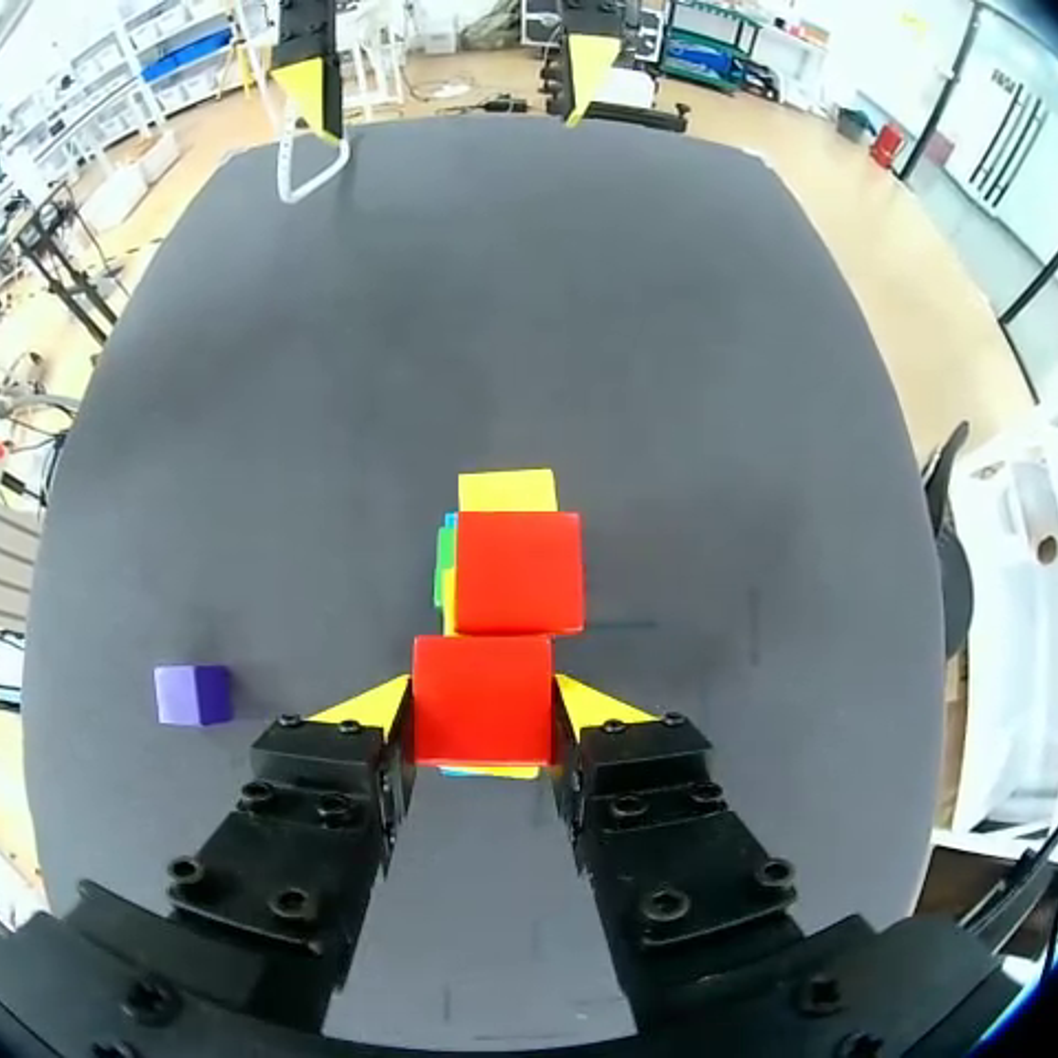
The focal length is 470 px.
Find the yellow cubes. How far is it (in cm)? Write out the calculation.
Location: (505, 490)
Edge pixels: (459, 489), (556, 489)
Apparent size = 556 - 459 = 97 px
True size ~ 3.0 cm
Distance = focal length * true size / apparent size = 470 * 3.0 / 97 = 14.5 cm
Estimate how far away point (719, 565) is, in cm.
22.8
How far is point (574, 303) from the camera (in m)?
0.284
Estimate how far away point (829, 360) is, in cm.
27.7
